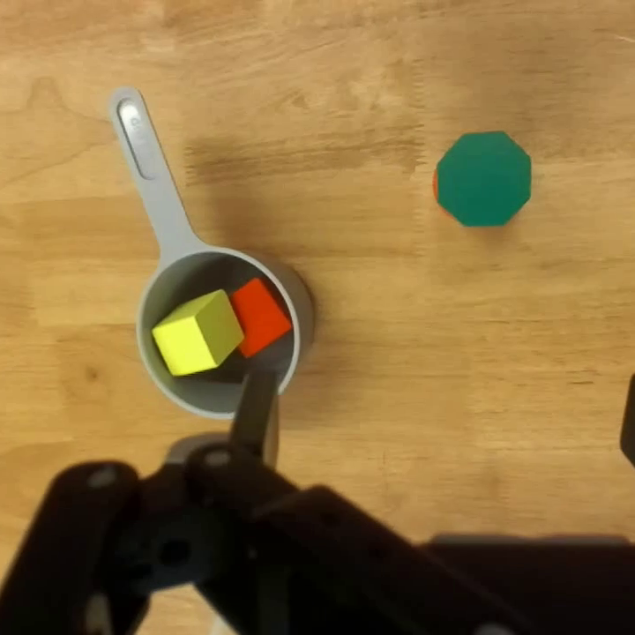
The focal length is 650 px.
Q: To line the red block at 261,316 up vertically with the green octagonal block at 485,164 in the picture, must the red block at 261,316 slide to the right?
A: yes
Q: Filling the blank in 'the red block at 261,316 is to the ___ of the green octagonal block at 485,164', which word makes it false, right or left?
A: right
